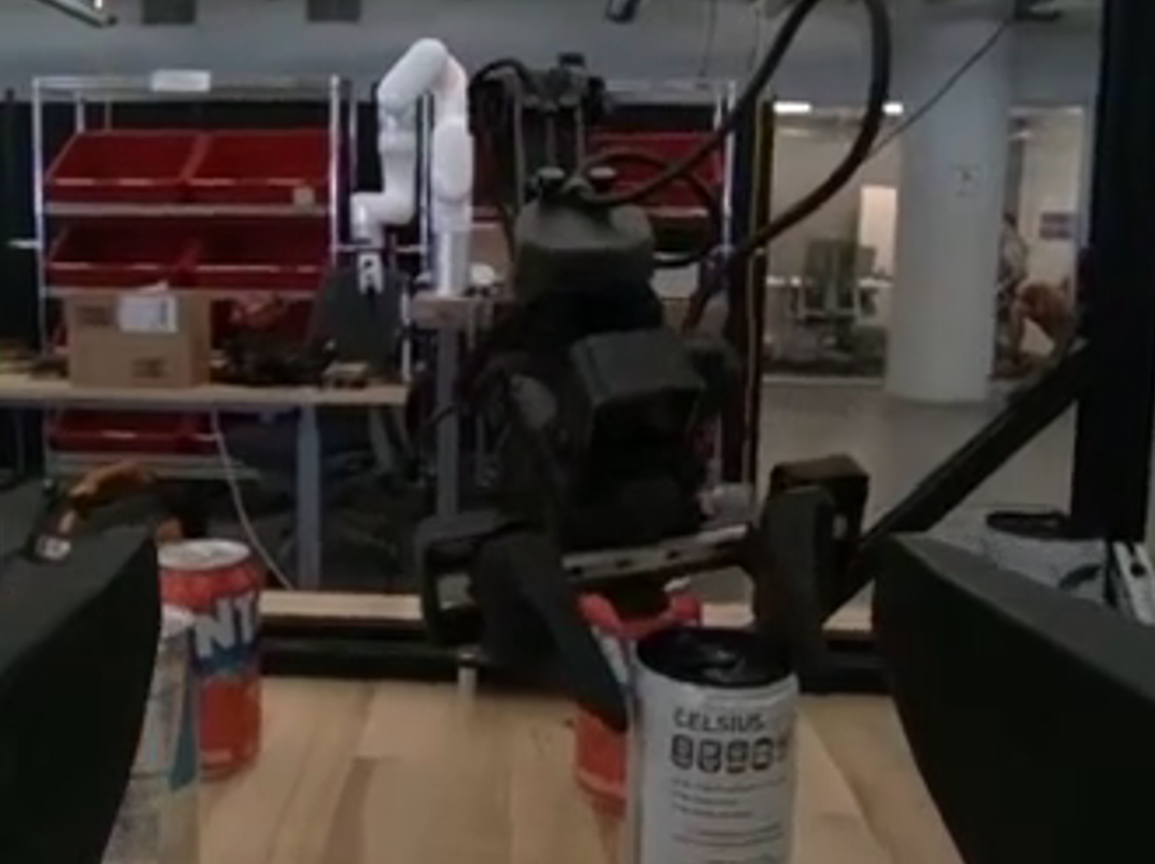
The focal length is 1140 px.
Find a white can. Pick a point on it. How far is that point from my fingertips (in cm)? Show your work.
Where the fingertips would meet: pixel (549, 597), depth: about 11.0 cm
White can: pixel (705, 848), depth: about 37.5 cm
Forward = object depth - fingertip depth = 37.5 - 11.0 = 26.5 cm
Right of the fingertips: about 7.6 cm
Down from the fingertips: about 13.0 cm
Straight-line distance = sqrt(forward^2 + right^2 + down^2) = sqrt(26.5^2 + 7.6^2 + 13.0^2) = 30.5 cm
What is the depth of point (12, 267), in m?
4.235
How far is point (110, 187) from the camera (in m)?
4.096
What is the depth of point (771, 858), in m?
0.379
